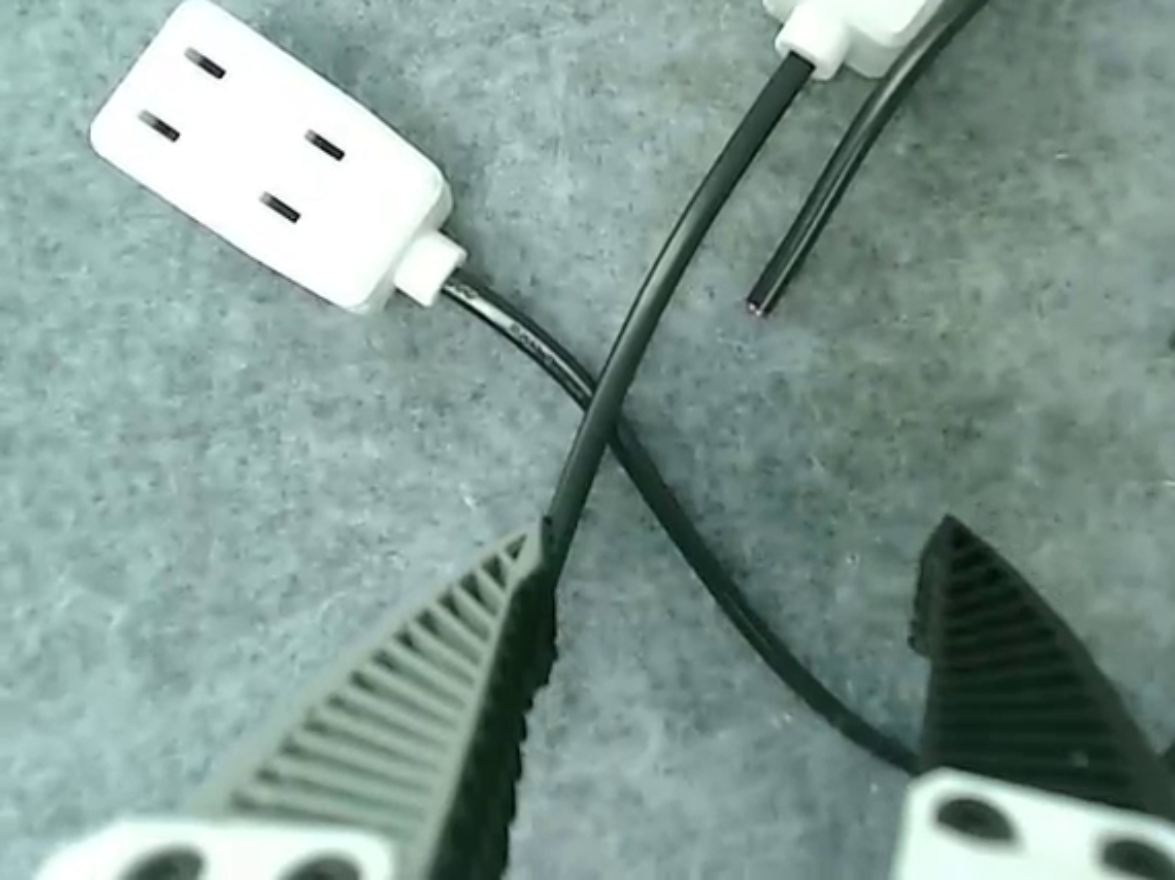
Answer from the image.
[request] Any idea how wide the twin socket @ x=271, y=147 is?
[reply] 2.5 centimeters
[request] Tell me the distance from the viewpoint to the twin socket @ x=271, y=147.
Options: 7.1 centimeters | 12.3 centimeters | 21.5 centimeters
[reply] 12.3 centimeters
